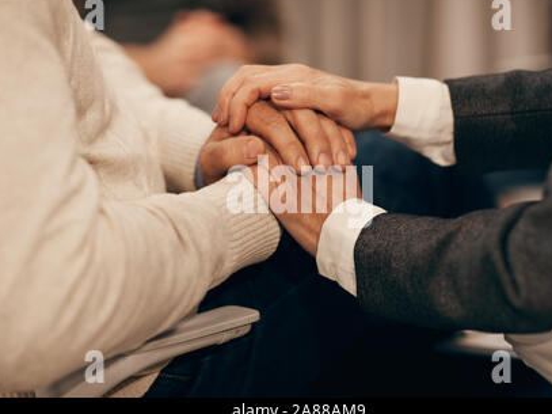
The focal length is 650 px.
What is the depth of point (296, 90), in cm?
75.7
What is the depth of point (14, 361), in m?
0.522
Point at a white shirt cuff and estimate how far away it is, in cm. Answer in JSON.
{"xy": [343, 240], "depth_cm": 64.8}
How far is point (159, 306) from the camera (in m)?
0.578
